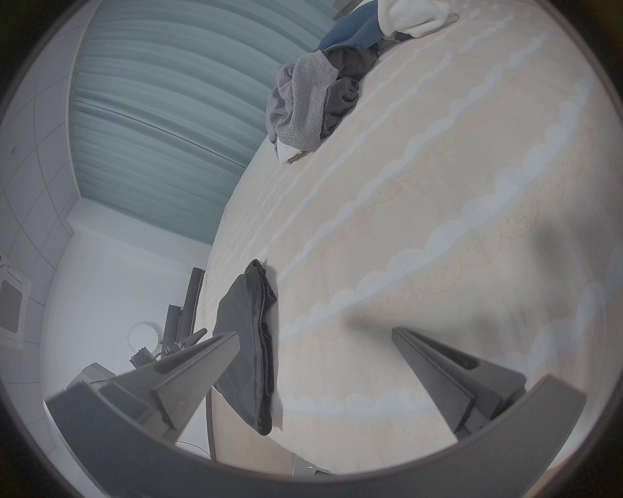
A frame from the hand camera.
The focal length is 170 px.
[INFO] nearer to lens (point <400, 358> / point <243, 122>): point <400, 358>
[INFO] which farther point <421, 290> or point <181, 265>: point <181, 265>
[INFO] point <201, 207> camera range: 1.924 m
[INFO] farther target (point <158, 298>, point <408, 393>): point <158, 298>
